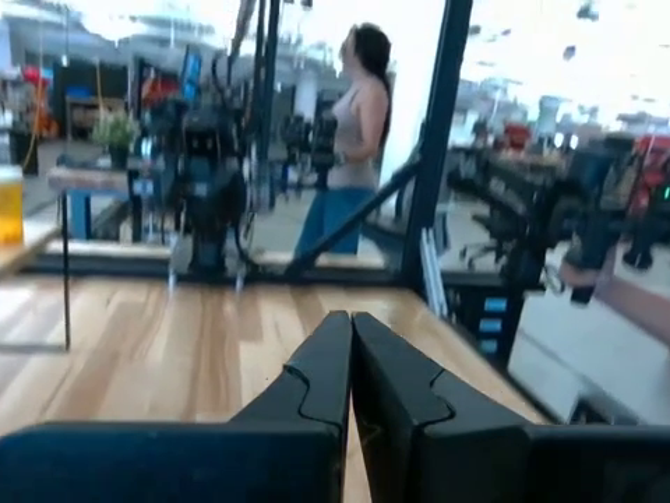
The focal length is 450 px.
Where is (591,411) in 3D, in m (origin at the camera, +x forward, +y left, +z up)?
(0.430, -0.240, -0.150)

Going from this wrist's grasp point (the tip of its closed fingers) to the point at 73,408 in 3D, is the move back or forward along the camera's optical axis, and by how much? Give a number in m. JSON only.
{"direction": "forward", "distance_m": 0.294}

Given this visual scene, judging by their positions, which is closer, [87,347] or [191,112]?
[87,347]

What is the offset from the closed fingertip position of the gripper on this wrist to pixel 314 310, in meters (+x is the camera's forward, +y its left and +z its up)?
(0.581, 0.037, -0.071)

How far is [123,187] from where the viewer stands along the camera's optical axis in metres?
1.667

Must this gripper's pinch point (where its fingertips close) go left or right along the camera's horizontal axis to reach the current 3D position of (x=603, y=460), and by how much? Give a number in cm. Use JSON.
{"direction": "right", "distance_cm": 1.6}

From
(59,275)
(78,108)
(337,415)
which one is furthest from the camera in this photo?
(78,108)

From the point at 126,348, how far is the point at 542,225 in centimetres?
72.6

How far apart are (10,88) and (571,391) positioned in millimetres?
5259

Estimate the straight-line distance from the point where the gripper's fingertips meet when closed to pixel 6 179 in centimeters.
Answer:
39.0

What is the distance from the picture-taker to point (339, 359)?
7.8 centimetres

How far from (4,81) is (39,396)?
509.5cm

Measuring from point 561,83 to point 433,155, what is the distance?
141.62 inches

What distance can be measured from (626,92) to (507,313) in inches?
144.77

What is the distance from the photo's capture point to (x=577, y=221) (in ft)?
2.715

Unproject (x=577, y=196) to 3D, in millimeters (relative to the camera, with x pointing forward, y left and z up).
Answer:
(810, -425, 97)

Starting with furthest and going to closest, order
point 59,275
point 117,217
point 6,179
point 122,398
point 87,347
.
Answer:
point 117,217, point 59,275, point 87,347, point 122,398, point 6,179

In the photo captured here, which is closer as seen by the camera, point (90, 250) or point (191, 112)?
point (191, 112)

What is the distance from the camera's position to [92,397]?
1.388ft

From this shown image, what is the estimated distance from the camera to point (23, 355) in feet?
1.551

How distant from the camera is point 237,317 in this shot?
634mm

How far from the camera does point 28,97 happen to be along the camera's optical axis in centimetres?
428.0

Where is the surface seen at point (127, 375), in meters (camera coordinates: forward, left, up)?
(0.466, 0.219, -0.130)

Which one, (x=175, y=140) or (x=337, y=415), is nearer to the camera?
(x=337, y=415)

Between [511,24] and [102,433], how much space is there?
4.250 meters

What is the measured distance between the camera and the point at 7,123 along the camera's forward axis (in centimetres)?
428.7

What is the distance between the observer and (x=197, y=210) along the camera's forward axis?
688mm
